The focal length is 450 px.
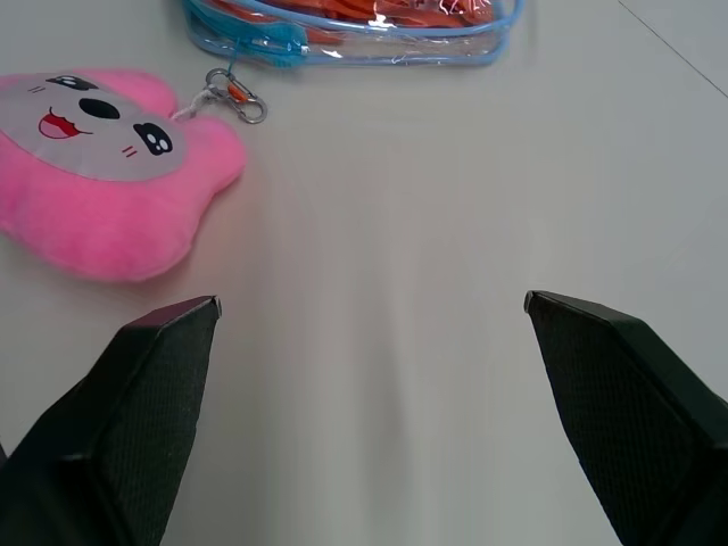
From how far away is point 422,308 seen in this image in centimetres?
19.9

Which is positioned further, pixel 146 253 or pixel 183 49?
pixel 183 49

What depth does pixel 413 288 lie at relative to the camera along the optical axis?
0.664ft

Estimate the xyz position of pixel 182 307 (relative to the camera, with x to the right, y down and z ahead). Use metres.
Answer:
(-0.036, 0.007, 0.092)

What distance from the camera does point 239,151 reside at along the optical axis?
199mm

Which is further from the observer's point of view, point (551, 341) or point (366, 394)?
point (366, 394)

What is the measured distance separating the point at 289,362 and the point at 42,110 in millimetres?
124

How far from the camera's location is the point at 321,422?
172 mm

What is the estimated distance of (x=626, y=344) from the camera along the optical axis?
6.9 centimetres

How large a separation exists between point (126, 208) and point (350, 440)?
116 mm

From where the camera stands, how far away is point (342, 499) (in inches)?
6.35

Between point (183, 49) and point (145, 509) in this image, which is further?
point (183, 49)

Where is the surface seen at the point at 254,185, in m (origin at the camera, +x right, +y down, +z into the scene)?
(-0.049, -0.042, 0.214)

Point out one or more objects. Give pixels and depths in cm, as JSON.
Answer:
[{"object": "little clip", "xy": [236, 96], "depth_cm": 22.7}]

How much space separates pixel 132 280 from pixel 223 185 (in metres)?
0.056

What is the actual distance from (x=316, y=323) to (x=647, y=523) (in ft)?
0.458

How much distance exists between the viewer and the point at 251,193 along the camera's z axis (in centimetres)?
21.2

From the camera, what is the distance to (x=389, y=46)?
10.27 inches
